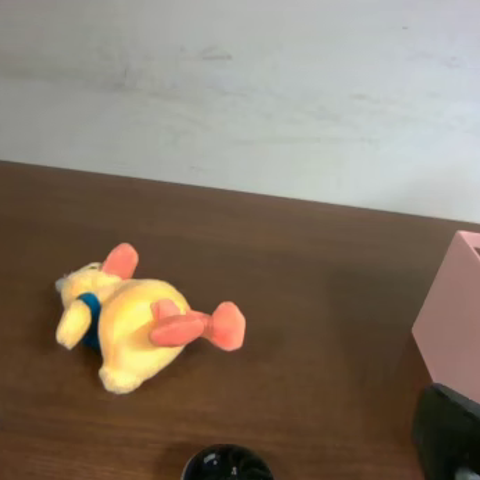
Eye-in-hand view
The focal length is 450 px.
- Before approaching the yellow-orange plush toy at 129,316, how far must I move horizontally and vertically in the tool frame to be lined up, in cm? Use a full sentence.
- It's 4.6 cm to the left and 9.8 cm down in the gripper's frame.
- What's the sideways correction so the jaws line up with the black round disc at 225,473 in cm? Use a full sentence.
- Lining my fingers up with the black round disc at 225,473 takes a sideways move of 1.4 cm to the right.
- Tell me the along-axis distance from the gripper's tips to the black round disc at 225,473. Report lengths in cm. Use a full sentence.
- In the gripper's forward direction, the gap from the tips to the black round disc at 225,473 measures 9.4 cm.
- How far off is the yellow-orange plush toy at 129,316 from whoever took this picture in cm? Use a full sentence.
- The range from the camera to the yellow-orange plush toy at 129,316 is 29.8 cm.
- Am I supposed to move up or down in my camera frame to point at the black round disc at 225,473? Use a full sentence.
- Aiming the end effector at the black round disc at 225,473 requires, in the camera image, a move down.
